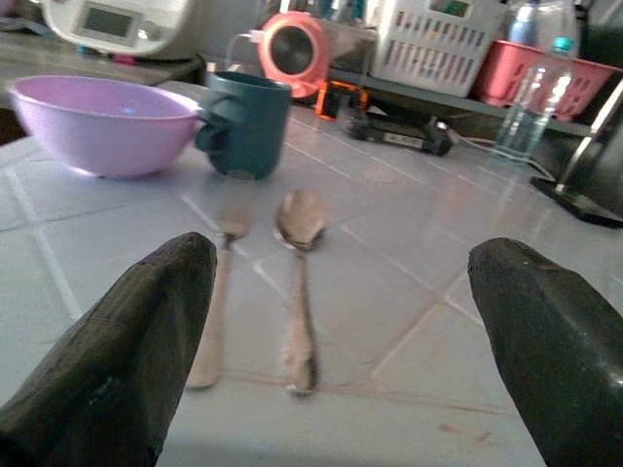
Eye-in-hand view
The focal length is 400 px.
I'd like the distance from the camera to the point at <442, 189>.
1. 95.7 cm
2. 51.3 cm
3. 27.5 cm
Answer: 2
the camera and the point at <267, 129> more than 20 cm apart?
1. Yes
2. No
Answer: 1
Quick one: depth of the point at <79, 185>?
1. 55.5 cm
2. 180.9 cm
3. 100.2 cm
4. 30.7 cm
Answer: 4
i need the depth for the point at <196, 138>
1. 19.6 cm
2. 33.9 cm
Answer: 2
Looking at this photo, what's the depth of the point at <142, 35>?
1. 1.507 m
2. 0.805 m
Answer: 2
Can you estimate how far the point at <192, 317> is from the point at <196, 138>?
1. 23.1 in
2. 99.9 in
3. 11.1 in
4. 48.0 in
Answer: 3
